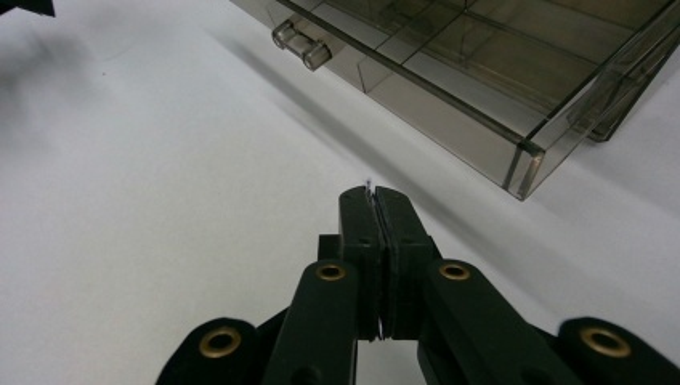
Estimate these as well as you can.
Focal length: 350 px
Give the 3D distance separating the spot at pixel (631, 297) and the spot at pixel (393, 286). [centimeters]
10.7cm.
Estimate the distance between the camera and the spot at pixel (631, 297). [centimeters]
12.6cm.
Is the separation between the spot at pixel (393, 286) and the camera under 10cm?
Yes.
